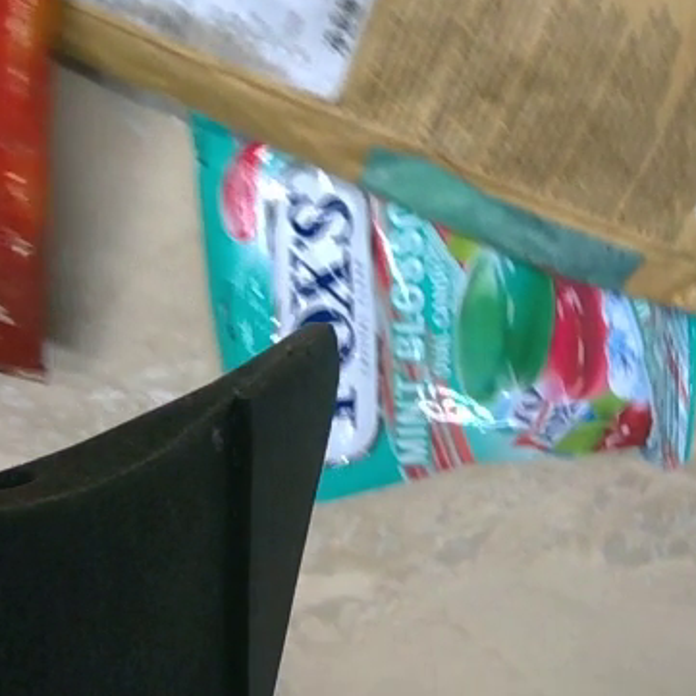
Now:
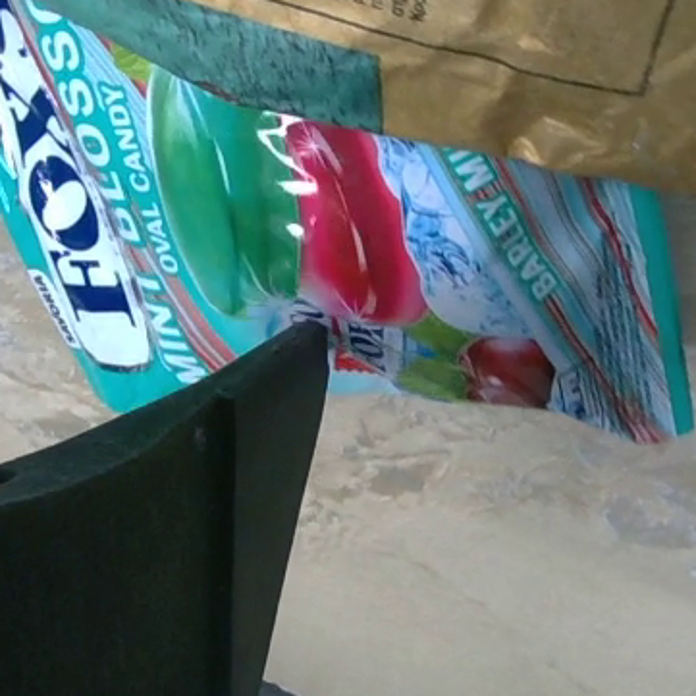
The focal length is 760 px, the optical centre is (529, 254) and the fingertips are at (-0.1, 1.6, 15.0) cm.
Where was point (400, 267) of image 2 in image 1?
[600, 363]
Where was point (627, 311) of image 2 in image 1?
[672, 390]
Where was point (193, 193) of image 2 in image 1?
[482, 325]
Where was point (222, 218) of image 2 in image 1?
[499, 340]
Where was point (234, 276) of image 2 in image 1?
[492, 375]
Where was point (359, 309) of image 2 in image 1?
[570, 392]
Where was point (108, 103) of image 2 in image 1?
[435, 273]
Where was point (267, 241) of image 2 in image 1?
[527, 352]
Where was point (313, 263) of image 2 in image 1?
[554, 363]
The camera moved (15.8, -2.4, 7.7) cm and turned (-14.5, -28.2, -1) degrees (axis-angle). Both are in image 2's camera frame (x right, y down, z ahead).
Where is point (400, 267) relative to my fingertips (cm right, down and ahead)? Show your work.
In image 1: (600, 363)
Lens distortion: small
Corrected for the turn = (600, 363) rotated by (14.5, 28.2, 1) degrees = (1033, 173)
Disparity in x = 1033 - 400 = 633 px
Pixels from centre = 1033 - 529 = 504 px
Depth = (focal length * move right - pixels from centre * move ahead) / disparity = (760 * 15.8 - 504 * 7.7) / 633 = (12008 - 3880.8) / 633 = 8127.2 / 633 = 12.8 cm
Right of the camera = (x - centre x) * depth / focal length = (400 - 529) * 12.8 / 760 = -2.2 cm
Down from the camera = (y - centre y) * depth / focal length = (267 - 254) * 12.8 / 760 = 0.2 cm
From the fingertips = (right, down, depth) - fingertips = (-2.2, 0.2, 12.8) - (-0.1, 1.6, 15.0) = (-2.1, -1.4, -2.2) cm
Between the fingers? no
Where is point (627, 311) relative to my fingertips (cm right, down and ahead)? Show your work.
In image 1: (672, 390)
Lens distortion: small
Corrected for the turn = (672, 390) rotated by (14.5, 28.2, 1) degrees = (1135, 209)
Disparity in x = 1135 - 627 = 508 px
Pixels from centre = 1135 - 529 = 606 px
Depth = (focal length * move right - pixels from centre * move ahead) / disparity = (760 * 15.8 - 606 * 7.7) / 508 = (12008 - 4666.2) / 508 = 7341.8 / 508 = 14.5 cm
Right of the camera = (x - centre x) * depth / focal length = (627 - 529) * 14.5 / 760 = 1.9 cm
Down from the camera = (y - centre y) * depth / focal length = (311 - 254) * 14.5 / 760 = 1.1 cm
From the fingertips = (right, down, depth) - fingertips = (1.9, 1.1, 14.5) - (-0.1, 1.6, 15.0) = (2.0, -0.5, -0.5) cm
Between the fingers? yes
